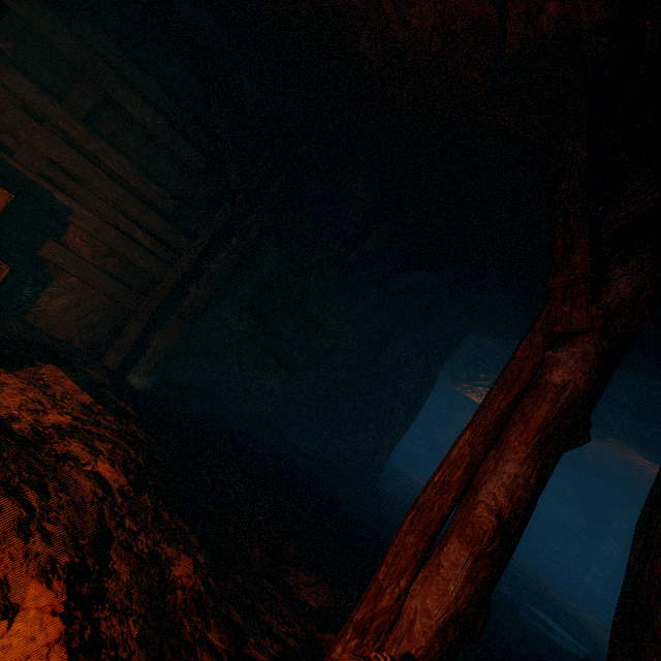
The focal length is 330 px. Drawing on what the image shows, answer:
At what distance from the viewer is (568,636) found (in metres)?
6.18

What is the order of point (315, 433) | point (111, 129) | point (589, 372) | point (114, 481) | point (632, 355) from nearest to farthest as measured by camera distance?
1. point (589, 372)
2. point (114, 481)
3. point (111, 129)
4. point (632, 355)
5. point (315, 433)

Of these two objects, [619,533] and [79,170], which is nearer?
[79,170]

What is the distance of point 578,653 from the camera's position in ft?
18.0

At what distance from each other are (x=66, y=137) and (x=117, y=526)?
14.2 ft

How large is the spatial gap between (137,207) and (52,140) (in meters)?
1.03

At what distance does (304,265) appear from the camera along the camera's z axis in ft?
19.3

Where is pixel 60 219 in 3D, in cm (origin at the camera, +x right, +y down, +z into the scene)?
(-339, -139, 415)

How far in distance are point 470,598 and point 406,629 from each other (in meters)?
0.40

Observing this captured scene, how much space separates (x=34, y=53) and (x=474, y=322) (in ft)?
26.9

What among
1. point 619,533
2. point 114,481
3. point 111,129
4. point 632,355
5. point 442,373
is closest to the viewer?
point 114,481

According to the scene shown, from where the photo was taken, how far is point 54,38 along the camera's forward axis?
3619 mm

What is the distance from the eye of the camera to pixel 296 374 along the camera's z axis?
6.56m

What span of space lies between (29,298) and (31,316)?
29 centimetres

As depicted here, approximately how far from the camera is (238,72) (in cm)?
488

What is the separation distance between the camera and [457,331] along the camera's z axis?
8.40 meters

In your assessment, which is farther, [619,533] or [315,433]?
[619,533]

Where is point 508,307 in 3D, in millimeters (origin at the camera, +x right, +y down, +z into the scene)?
(3357, -438, 6227)

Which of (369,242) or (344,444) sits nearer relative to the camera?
(369,242)

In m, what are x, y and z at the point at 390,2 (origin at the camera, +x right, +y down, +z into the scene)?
(0.51, -2.77, 2.79)

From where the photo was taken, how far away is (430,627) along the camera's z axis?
5.70 ft

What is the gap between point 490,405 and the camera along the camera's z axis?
6.77ft

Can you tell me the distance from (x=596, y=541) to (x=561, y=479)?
3.76m
